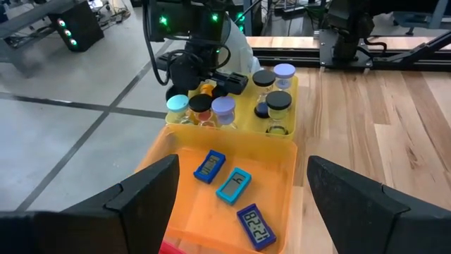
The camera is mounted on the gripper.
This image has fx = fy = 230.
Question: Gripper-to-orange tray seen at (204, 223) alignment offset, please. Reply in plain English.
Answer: Roughly 1.8 in to the left and 8.5 in down.

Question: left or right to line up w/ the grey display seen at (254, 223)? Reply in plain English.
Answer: Easy: right.

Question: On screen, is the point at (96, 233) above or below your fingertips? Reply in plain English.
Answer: The point at (96, 233) appears below the fingertips in the photo.

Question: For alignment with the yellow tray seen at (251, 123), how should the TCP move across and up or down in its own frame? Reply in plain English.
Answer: In the gripper frame, pointing the fingers straight at the yellow tray seen at (251, 123) calls for a shift of 1.7 in to the right and 4.3 in down.

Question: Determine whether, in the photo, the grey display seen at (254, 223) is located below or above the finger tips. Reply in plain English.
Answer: The grey display seen at (254, 223) appears below the finger tips in the photo.

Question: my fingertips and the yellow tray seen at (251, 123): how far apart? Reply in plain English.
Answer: I'd put it at 16.1 in.

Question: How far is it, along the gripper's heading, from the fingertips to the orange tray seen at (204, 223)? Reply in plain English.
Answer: Something like 7.9 in.

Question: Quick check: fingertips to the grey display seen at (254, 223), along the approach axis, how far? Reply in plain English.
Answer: About 7.2 in.

